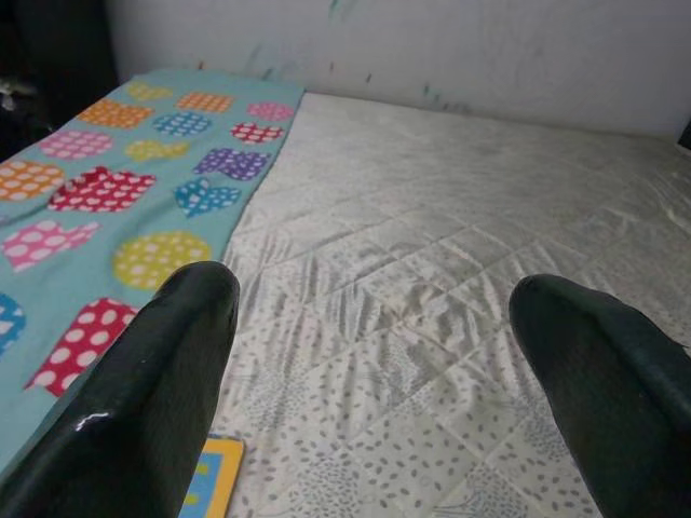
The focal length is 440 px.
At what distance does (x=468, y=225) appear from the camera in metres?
0.83

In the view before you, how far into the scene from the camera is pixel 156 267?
24.16 inches

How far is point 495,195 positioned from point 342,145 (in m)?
0.38

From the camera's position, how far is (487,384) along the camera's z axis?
0.52 m

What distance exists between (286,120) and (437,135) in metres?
0.42

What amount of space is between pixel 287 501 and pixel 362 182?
655mm

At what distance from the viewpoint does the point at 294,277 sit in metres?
0.64

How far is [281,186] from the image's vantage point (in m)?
0.86

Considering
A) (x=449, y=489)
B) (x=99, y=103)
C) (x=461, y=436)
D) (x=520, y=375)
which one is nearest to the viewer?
(x=449, y=489)

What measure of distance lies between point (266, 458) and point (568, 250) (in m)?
0.65

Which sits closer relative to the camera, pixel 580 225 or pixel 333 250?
pixel 333 250

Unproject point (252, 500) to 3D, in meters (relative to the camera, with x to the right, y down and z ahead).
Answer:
(-0.084, 0.216, 0.387)

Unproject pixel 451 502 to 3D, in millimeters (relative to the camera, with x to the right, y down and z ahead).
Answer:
(97, 228, 403)

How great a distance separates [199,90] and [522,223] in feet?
3.05

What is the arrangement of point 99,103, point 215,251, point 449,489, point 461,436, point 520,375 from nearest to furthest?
1. point 449,489
2. point 461,436
3. point 520,375
4. point 215,251
5. point 99,103

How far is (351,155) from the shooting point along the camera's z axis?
3.353 feet

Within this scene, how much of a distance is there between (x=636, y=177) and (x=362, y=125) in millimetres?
747

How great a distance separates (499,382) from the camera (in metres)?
0.53

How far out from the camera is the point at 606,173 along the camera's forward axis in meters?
1.16

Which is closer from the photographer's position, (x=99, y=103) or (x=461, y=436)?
(x=461, y=436)

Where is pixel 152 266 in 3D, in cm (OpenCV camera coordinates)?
(-27.3, 1.3, 61.5)

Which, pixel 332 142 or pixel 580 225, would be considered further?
pixel 332 142

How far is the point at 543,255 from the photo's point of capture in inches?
30.63
